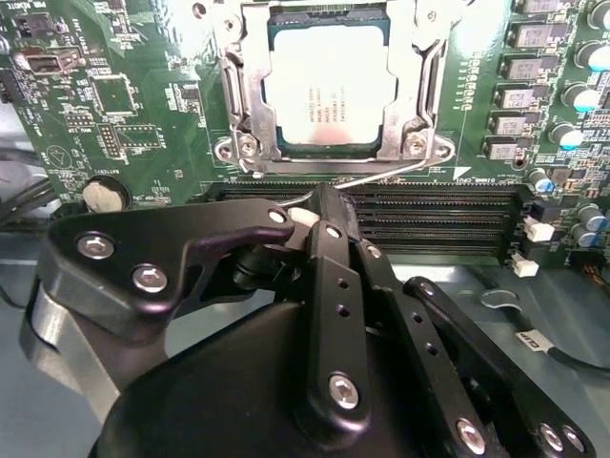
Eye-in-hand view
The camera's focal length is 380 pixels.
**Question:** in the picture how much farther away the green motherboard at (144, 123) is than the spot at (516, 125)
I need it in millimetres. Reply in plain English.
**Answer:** 25 mm farther.

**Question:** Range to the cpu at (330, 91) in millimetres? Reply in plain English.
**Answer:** 143 mm.

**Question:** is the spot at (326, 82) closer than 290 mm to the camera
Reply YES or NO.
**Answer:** YES.

